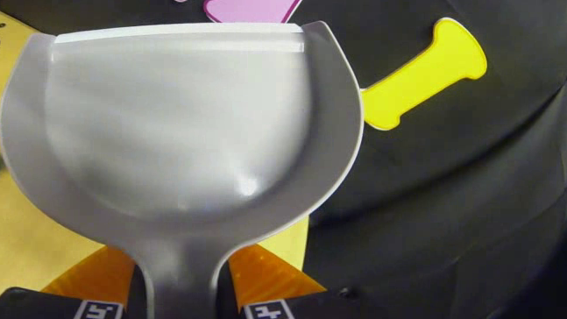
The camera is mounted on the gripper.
Pick the nearer of point [45, 13] and the grey dustpan at [178, 130].
1) point [45, 13] 2) the grey dustpan at [178, 130]
Answer: 2) the grey dustpan at [178, 130]
Measure the straight-line distance from the grey dustpan at [178, 130] to point [45, 13].
1) 1755 mm 2) 581 mm 3) 1010 mm 4) 3051 mm
Answer: 2) 581 mm
Looking at this photo, what's the depth of point [297, 130]?
1) 682 mm 2) 345 mm 3) 174 mm 4) 1350 mm
Answer: 3) 174 mm
Point [134, 265] is less than 200 mm from camera, true?
1) Yes 2) No
Answer: 1) Yes
